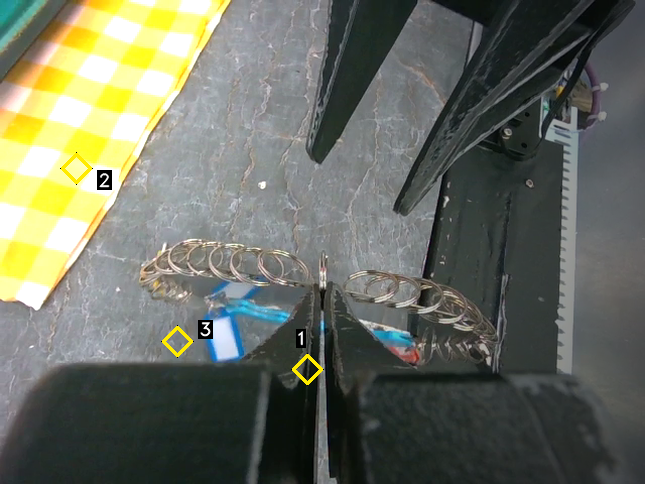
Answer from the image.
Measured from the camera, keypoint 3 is 278 millimetres away.
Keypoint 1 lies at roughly 76 millimetres from the camera.
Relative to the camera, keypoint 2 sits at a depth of 305 millimetres.
